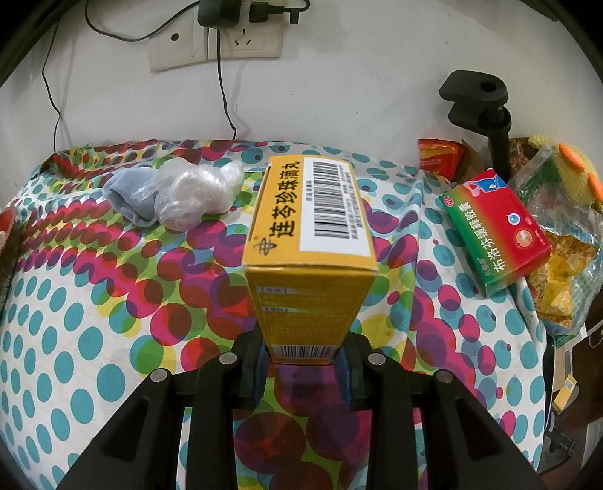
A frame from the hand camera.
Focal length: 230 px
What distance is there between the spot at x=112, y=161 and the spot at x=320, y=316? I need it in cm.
37.6 centimetres
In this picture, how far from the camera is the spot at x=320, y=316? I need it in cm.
6.4 centimetres
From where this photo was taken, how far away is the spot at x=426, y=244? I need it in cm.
18.2 centimetres
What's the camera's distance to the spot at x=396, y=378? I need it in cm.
6.4 centimetres
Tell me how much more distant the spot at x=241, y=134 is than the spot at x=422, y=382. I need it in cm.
20.1 centimetres
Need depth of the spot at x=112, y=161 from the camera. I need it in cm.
24.3 centimetres
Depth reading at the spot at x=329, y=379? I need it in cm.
10.9 centimetres
